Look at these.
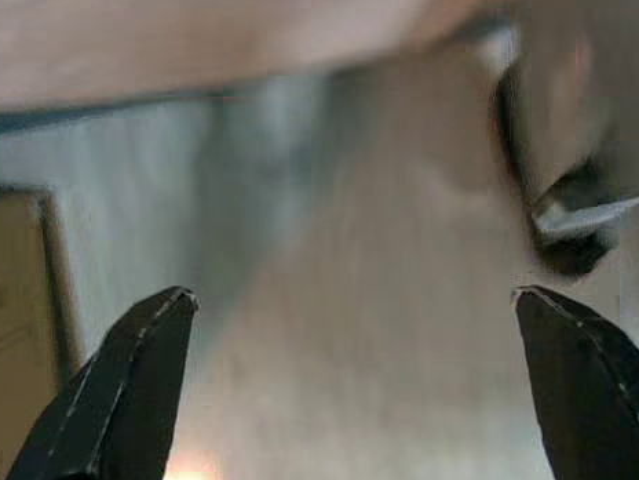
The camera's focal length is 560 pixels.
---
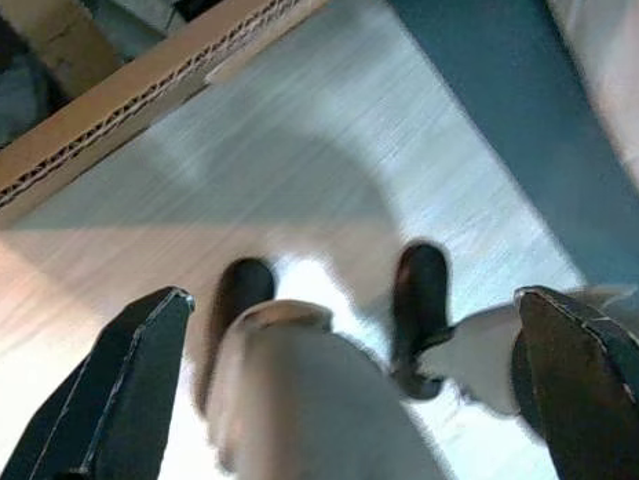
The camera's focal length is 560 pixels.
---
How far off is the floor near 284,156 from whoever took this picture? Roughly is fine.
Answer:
61 cm
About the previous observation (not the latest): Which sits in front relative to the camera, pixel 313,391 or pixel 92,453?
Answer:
pixel 92,453
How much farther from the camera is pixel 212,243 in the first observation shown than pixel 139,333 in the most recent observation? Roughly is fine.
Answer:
52 cm
